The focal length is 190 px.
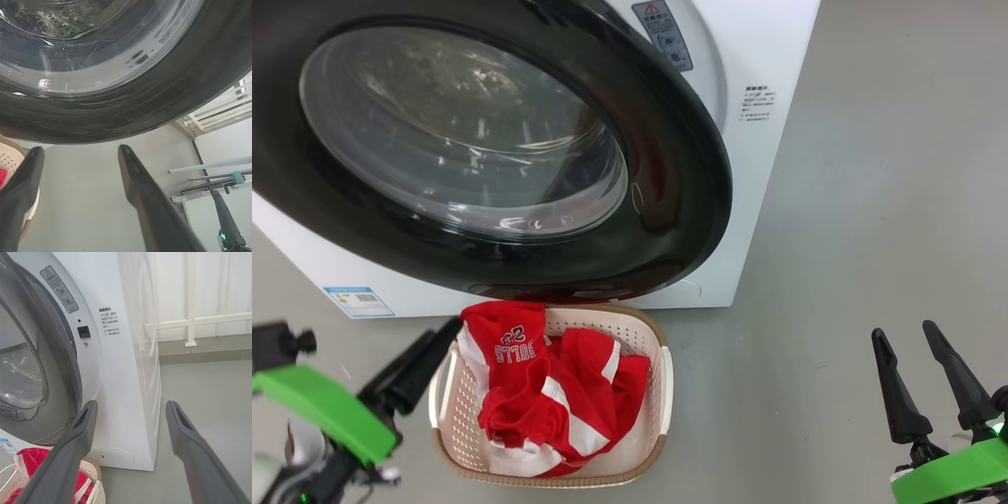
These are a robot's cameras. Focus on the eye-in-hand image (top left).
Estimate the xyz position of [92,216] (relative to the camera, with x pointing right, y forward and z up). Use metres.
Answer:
(-0.146, 0.796, -0.402)

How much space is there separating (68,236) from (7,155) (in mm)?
398

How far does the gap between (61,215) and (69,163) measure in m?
0.217

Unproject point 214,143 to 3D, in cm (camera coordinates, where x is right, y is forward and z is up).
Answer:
(101.7, 241.2, -20.9)

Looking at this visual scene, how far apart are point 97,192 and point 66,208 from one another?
232mm

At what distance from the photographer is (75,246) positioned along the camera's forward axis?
0.649 metres

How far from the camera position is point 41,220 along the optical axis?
55.9cm

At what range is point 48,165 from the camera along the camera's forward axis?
2.160ft

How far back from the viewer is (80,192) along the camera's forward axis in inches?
30.69

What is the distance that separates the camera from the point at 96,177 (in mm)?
925

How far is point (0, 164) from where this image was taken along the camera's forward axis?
0.445m

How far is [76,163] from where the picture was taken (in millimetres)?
815

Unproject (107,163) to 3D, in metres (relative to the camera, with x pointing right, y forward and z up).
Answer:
(-0.106, 1.067, -0.213)

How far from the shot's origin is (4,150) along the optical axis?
42.3cm

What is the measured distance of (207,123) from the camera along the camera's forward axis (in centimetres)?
239.0

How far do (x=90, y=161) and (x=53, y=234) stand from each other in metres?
0.398
